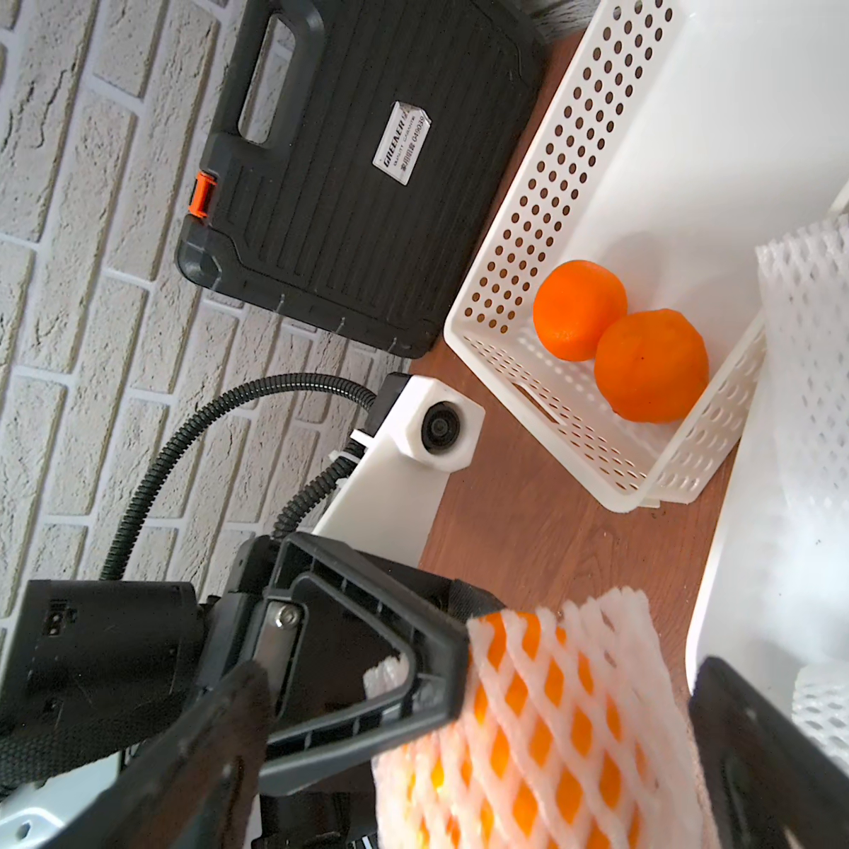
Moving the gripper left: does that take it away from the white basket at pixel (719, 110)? Yes
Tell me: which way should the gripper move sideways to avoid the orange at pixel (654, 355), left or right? Left
